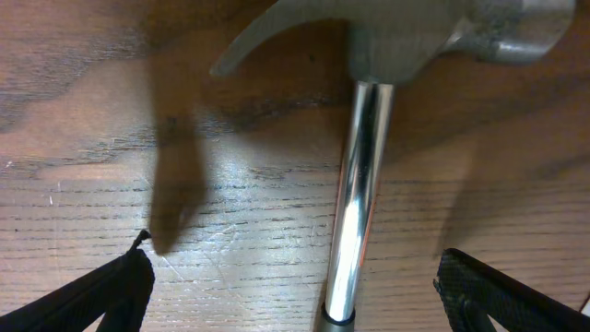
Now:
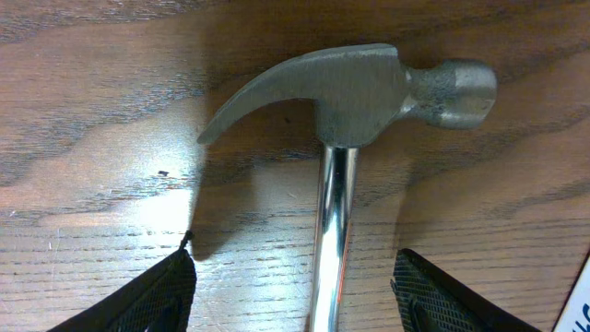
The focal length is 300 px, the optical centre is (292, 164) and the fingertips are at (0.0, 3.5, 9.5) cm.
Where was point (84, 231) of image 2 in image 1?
[86, 184]
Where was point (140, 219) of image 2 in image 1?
[146, 172]
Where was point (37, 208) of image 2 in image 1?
[35, 159]
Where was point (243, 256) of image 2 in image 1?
[257, 216]
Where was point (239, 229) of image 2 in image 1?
[253, 185]
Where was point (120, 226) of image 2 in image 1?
[124, 180]
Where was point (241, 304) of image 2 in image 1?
[254, 268]
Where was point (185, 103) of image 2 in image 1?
[194, 37]
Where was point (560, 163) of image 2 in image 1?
out of view
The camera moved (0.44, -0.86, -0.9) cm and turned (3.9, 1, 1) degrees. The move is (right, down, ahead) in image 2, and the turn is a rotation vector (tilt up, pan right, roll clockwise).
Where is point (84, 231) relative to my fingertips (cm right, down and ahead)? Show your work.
Same point in image 1: (86, 184)
Lens distortion: small
With the camera's turn undone = (86, 184) rotated by (-3.9, -1, -1) degrees = (77, 209)
Disparity in y = 209 - 231 = -22 px
Pixels from centre = 209 - 164 = 45 px
Depth = (focal length × move down - pixels from centre × move ahead) / disparity = (300 × (-0.86) - 45 × (-0.9)) / (-22) = (-258 - (-40.5)) / (-22) = -217.5 / (-22) = 9.9 cm
Right of the camera = (x - centre x) × depth / focal length = (84 - 292) × 9.9 / 300 = -6.9 cm
Down from the camera = (y - centre y) × depth / focal length = (231 - 164) × 9.9 / 300 = 2.2 cm
From the fingertips = (right, down, depth) - fingertips = (-6.9, 2.2, 9.9) - (0.0, 3.5, 9.5) = (-6.9, -1.3, 0.4) cm
Would the fingertips close on that exact spot? no
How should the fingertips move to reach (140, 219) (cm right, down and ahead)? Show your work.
Same point in image 1: (146, 172)
Lens distortion: small
With the camera's turn undone = (146, 172) rotated by (-3.9, -1, -1) degrees = (139, 195)
Disparity in y = 195 - 219 = -24 px
Pixels from centre = 195 - 164 = 31 px
Depth = (focal length × move down - pixels from centre × move ahead) / disparity = (300 × (-0.86) - 31 × (-0.9)) / (-24) = (-258 - (-27.9)) / (-24) = -230.1 / (-24) = 9.6 cm
Right of the camera = (x - centre x) × depth / focal length = (140 - 292) × 9.6 / 300 = -4.9 cm
Down from the camera = (y - centre y) × depth / focal length = (219 - 164) × 9.6 / 300 = 1.8 cm
From the fingertips = (right, down, depth) - fingertips = (-4.9, 1.8, 9.6) - (0.0, 3.5, 9.5) = (-4.9, -1.7, 0.1) cm
Would the fingertips close on that exact spot? maybe
